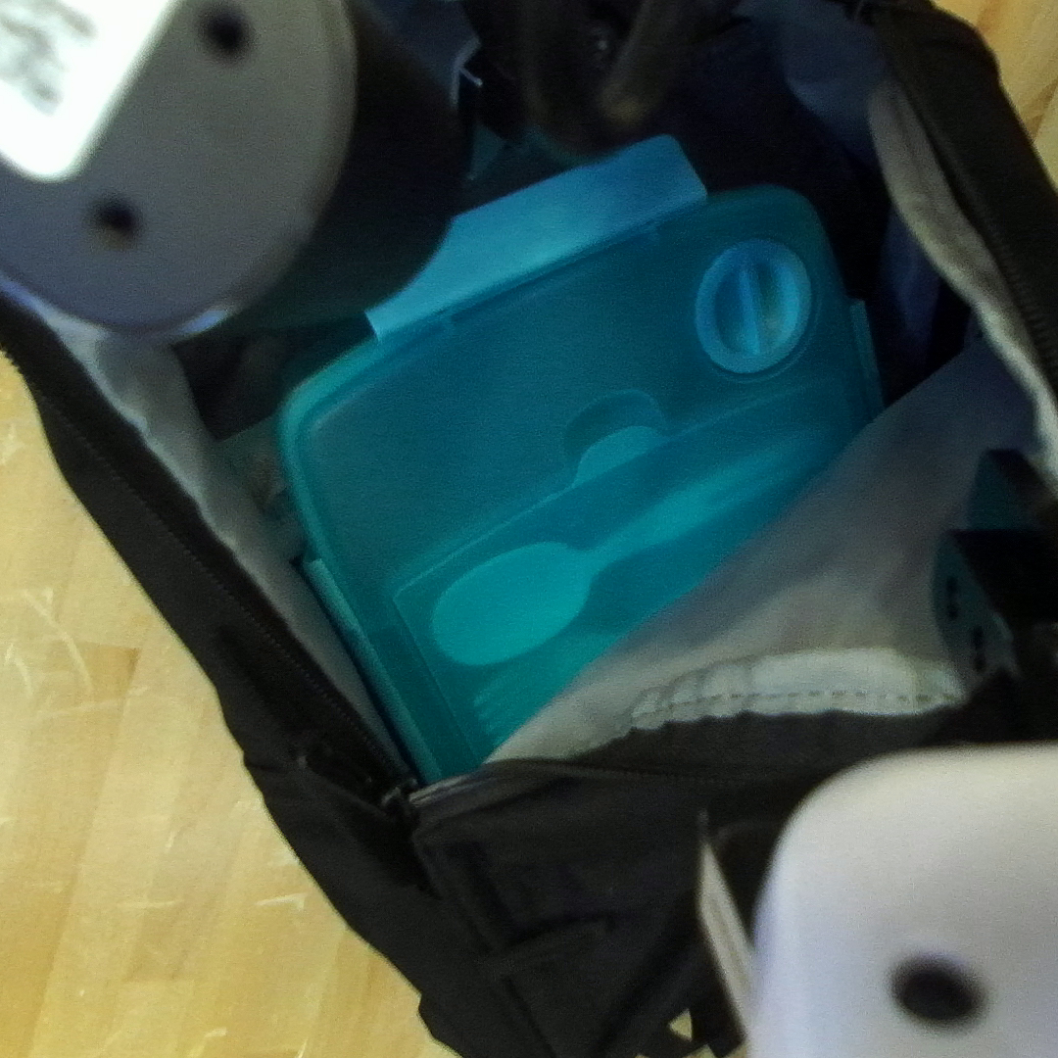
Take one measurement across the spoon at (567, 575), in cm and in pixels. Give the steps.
True size ≈ 12.9 cm
Endpoints: (436, 641), (786, 466)
Size in pixels = √((786 − 436)² + (641 − 466)²) = 391 px
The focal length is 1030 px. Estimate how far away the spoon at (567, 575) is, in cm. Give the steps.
Distance = focal length × true size / size in pixels = 1030 × 12.9 / 391 = 34.0 cm
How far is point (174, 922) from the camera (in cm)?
42.5
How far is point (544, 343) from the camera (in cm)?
30.1
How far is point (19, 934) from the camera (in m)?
0.40
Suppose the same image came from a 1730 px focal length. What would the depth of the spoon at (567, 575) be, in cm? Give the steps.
Distance = focal length × true size / size in pixels = 1730 × 12.9 / 391 = 57.1 cm
